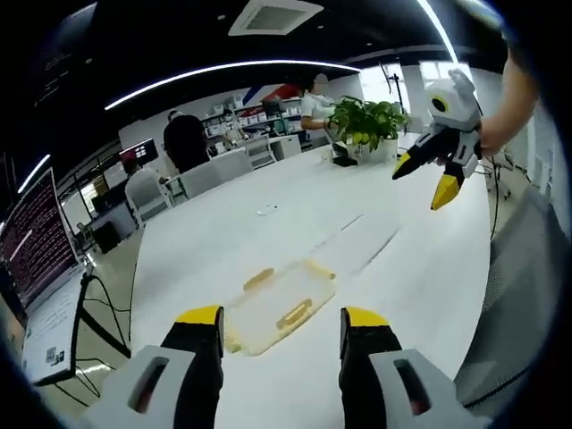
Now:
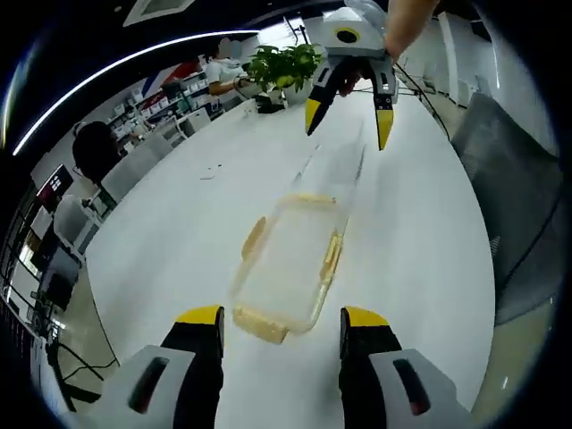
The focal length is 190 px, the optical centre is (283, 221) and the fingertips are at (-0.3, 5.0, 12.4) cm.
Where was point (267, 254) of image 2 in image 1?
[262, 295]
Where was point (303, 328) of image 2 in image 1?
[251, 353]
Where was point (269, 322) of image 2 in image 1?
[234, 339]
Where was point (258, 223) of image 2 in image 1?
[264, 272]
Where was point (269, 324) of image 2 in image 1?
[234, 340]
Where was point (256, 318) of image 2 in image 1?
[227, 334]
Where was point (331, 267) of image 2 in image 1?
[292, 324]
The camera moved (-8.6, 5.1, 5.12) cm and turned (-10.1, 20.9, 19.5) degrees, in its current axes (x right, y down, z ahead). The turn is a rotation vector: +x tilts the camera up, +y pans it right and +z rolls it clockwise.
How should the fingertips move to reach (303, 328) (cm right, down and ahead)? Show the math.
Match in image 1: (251, 353)
Lens distortion: large, but it has little effect on this depth
Without the rotation = (251, 353) rotated by (10.1, -20.9, -19.5) degrees = (223, 332)
Parallax in x = 223 − 303 = -80 px
Pixels from centre = 223 − 283 = -60 px
Depth = (focal length × move right − pixels from centre × move ahead) ÷ parallax = (190 × (-8.6) − (-60) × 5.12) ÷ (-80) = (-1634 − (-307.2)) ÷ (-80) = -1326.8 ÷ (-80) = 16.6 cm
Right of the camera ≈ 2.0 cm
Down from the camera ≈ 10.7 cm
Offset = (right, down, depth) − fingertips = (2.0, 10.7, 16.6) − (-0.3, 5.0, 12.4) = (2.3, 5.7, 4.2) cm
Between the fingers? no
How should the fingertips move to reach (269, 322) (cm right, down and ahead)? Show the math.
Match in image 1: (234, 339)
Lens distortion: large, but it has little effect on this depth
Without the rotation = (234, 339) rotated by (10.1, -20.9, -19.5) degrees = (201, 330)
Parallax in x = 201 − 269 = -68 px
Pixels from centre = 201 − 283 = -82 px
Depth = (focal length × move right − pixels from centre × move ahead) ÷ parallax = (190 × (-8.6) − (-82) × 5.12) ÷ (-68) = (-1634 − (-419.84)) ÷ (-68) = -1214.16 ÷ (-68) = 17.9 cm
Right of the camera ≈ -1.4 cm
Down from the camera ≈ 10.6 cm
Offset = (right, down, depth) − fingertips = (-1.4, 10.6, 17.9) − (-0.3, 5.0, 12.4) = (-1.1, 5.6, 5.5) cm
Between the fingers? no
